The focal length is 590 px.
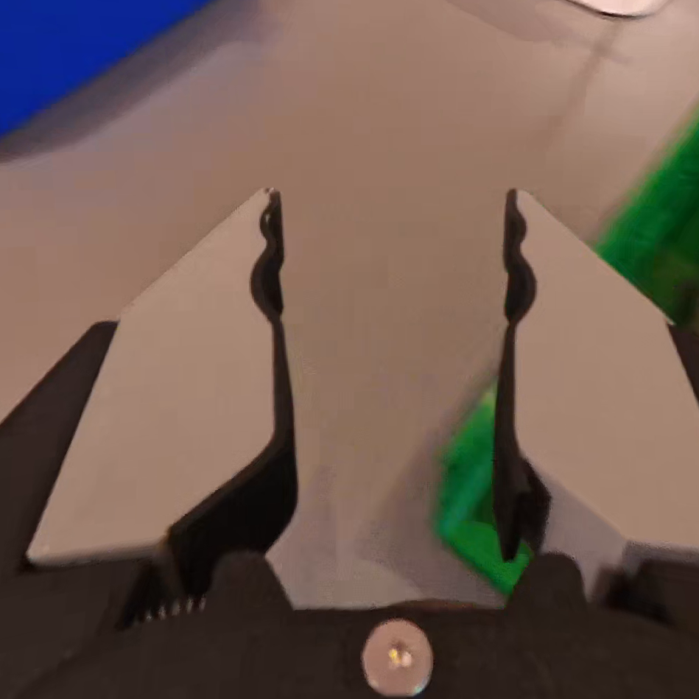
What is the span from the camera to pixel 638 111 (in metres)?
0.368

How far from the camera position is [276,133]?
40.1 centimetres

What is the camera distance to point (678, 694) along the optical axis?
0.168 feet

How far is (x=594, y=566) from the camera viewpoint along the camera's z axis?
0.068 meters

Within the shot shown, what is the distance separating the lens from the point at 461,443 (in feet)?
0.650

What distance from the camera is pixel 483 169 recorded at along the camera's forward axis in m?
0.366

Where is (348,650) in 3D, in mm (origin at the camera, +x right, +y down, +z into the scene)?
(0, 24, 56)

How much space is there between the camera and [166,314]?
0.096 m

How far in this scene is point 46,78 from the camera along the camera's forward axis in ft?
1.366

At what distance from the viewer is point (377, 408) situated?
0.313m
